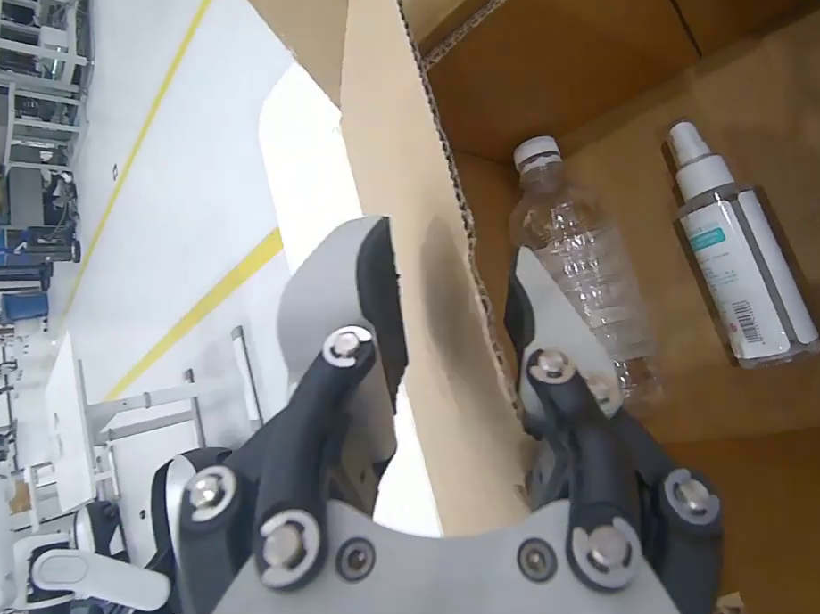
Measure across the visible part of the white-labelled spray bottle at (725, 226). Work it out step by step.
Actual size ≈ 13.8 cm
Opposite edges: (682, 121), (781, 362)
Size in pixels = √((781 − 682)² + (362 − 121)²) = 261 px
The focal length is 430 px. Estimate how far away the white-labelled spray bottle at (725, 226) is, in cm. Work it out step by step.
Distance from the camera = focal length × actual size ÷ size in pixels = 430 × 13.8 ÷ 261 = 22.7 cm
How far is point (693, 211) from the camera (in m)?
0.227
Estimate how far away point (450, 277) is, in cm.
12.3
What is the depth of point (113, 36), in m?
3.264
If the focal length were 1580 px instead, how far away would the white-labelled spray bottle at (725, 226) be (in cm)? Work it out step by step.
Distance from the camera = focal length × actual size ÷ size in pixels = 1580 × 13.8 ÷ 261 = 83.5 cm
